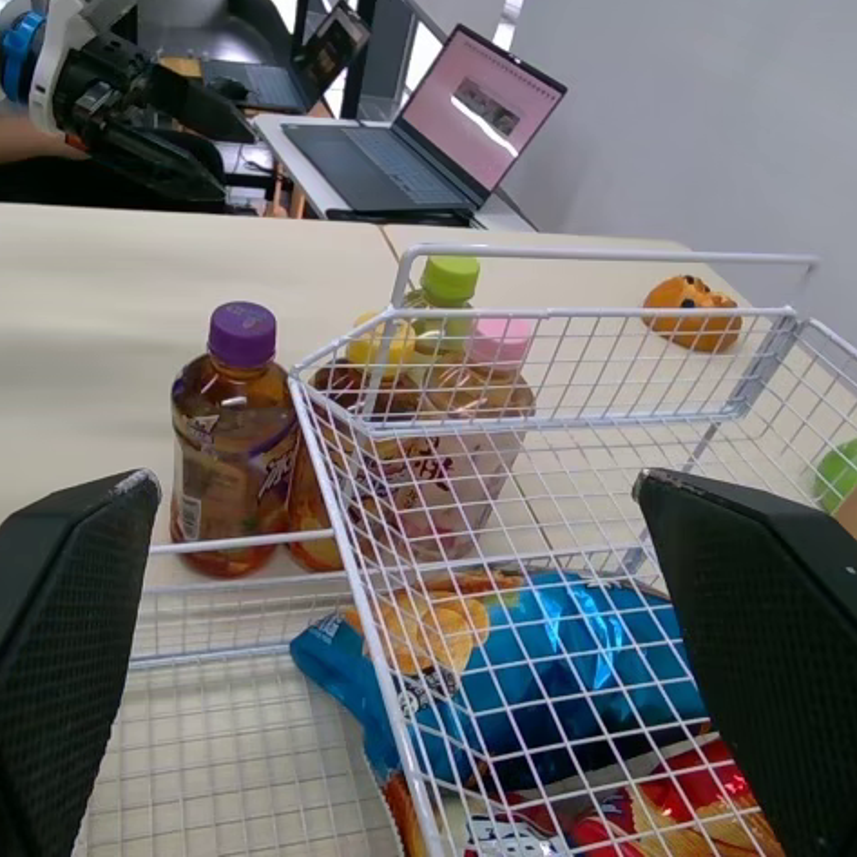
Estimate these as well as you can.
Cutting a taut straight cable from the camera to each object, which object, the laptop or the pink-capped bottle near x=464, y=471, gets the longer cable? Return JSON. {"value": "the laptop"}
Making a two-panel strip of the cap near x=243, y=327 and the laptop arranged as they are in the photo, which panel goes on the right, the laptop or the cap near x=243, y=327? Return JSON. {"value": "the laptop"}
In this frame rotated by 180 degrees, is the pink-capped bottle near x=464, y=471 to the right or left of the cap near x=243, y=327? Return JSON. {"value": "left"}
